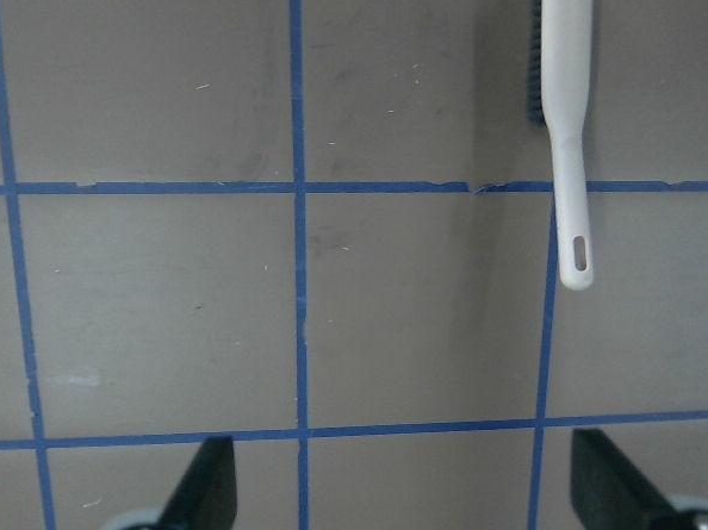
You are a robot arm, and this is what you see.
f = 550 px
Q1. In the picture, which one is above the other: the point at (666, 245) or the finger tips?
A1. The point at (666, 245) appears above the finger tips in the picture.

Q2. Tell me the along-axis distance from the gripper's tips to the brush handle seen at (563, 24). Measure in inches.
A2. 11.6 inches ahead.

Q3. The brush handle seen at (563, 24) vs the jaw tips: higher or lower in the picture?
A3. In the picture, the brush handle seen at (563, 24) appears higher than the jaw tips.

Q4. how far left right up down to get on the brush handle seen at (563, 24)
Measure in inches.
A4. Move 5.7 inches right and 7.9 inches up to align with the brush handle seen at (563, 24).

